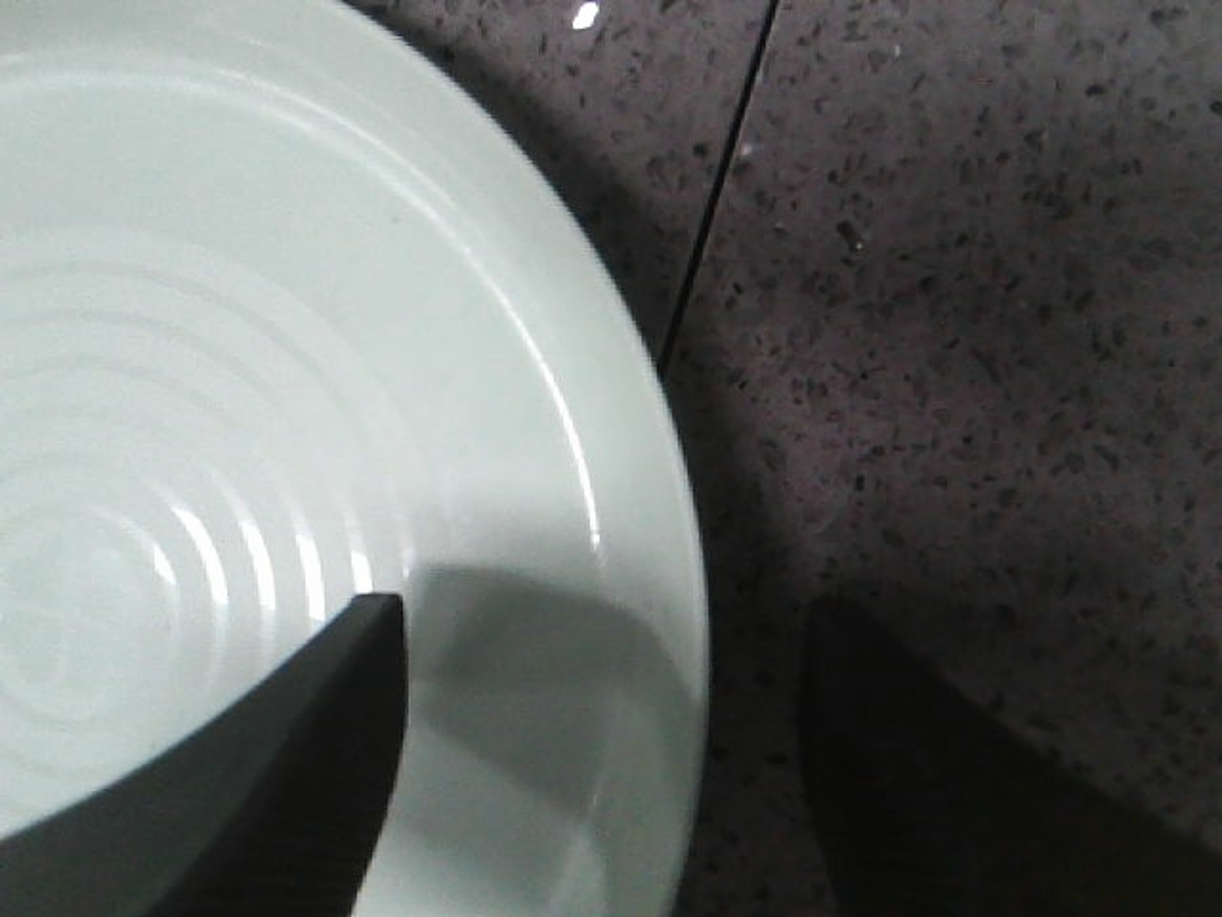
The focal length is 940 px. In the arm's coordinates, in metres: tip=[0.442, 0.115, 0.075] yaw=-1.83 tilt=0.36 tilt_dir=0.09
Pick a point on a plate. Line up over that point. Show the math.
Plate: pixel (325, 362)
Where the gripper would land: (610, 658)
Gap right in the picture ≈ -0.045 m
Gap up in the picture ≈ 0.039 m
Picture right, in the arm's axes = (cos(yaw), sin(yaw)) = (cos(-1.83), sin(-1.83)) = (-0.256, -0.967)
Picture up, in the arm's axes = (-sin(yaw), cos(yaw)) = (0.967, -0.256)
Move = gap right × picture right + gap up × picture up = -0.045 × (-0.256, -0.967) + 0.039 × (0.967, -0.256) = (0.049, 0.034) m
New position = tip + move = (0.442, 0.115) + (0.049, 0.034) = (0.491, 0.149) m
Length of the move = √(0.049² + 0.034²) = 0.060 m
Already lined up (within 0.02 m)? 0.060 ≥ 0.02, so no
